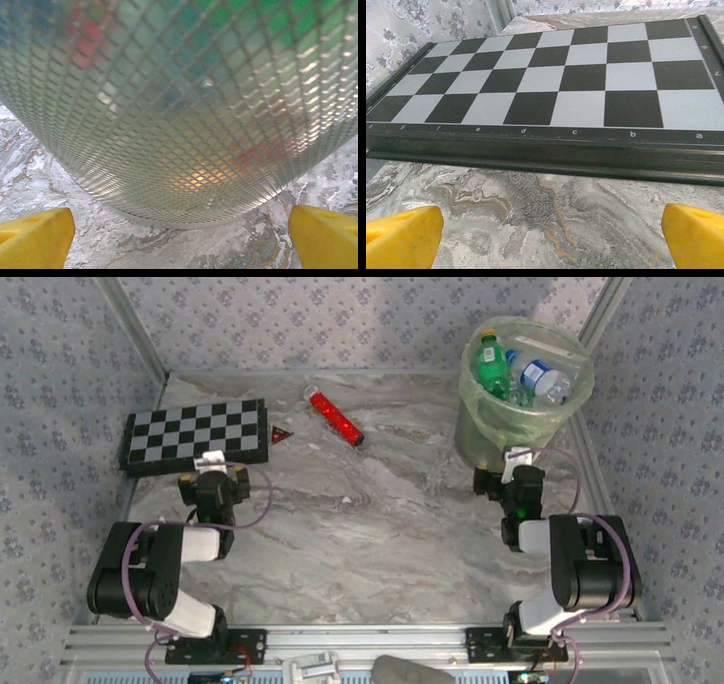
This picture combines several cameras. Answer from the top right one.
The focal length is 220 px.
tool tip to the chequered board located at 551,84 along axis: 13.3 cm.
Wrist camera up/down from the tool axis toward the chequered board located at 551,84: Up.
